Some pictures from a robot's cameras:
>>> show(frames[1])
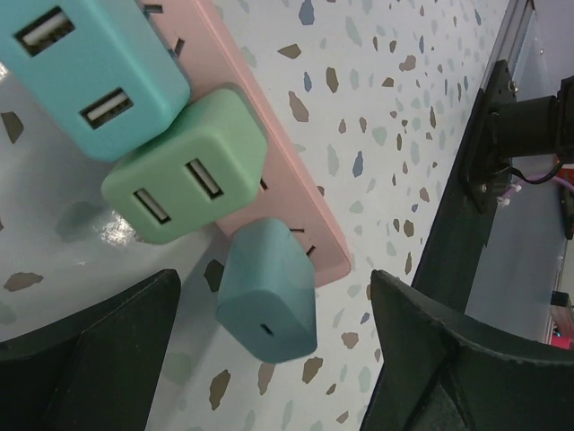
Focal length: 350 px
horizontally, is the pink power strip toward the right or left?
Left
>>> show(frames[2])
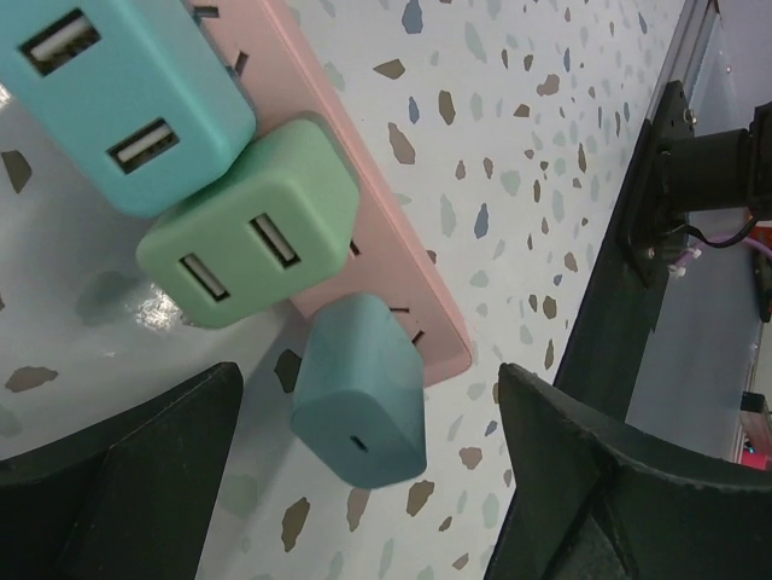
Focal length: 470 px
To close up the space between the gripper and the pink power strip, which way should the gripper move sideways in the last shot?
Left
